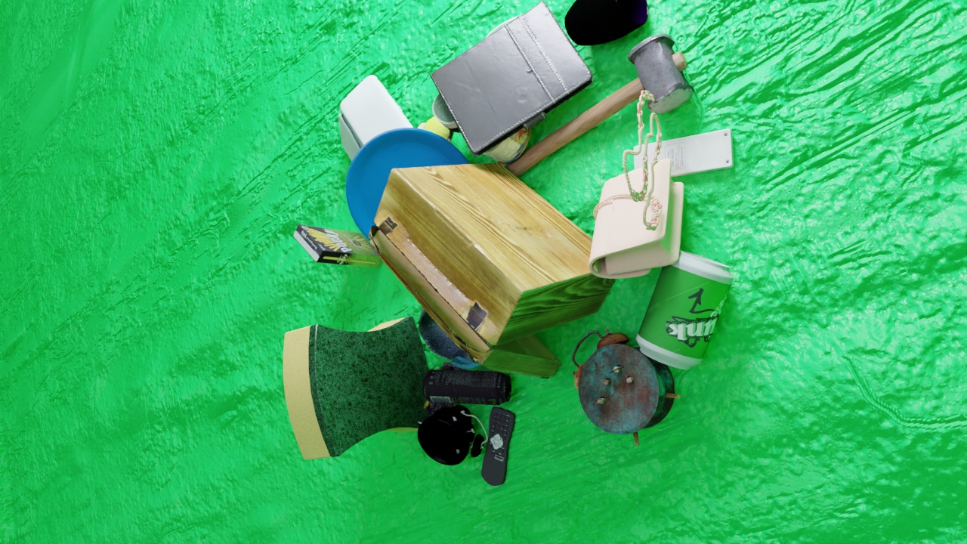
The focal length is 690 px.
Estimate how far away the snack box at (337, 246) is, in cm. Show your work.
Endpoints: (298, 242), (378, 253)
Actual span: about 14.4 cm
Span in the image = sqrt((378 - 298)^2 + (253 - 242)^2) = 81 px
Depth = focal length * actual span / span in the image = 690 * 14.4 / 81 = 122.7 cm
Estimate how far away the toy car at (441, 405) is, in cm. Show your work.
Endpoints: (443, 363), (437, 410)
Actual span: about 7.9 cm
Span in the image = sqrt((443 - 437)^2 + (410 - 363)^2) = 47 px
Depth = focal length * actual span / span in the image = 690 * 7.9 / 47 = 116.0 cm
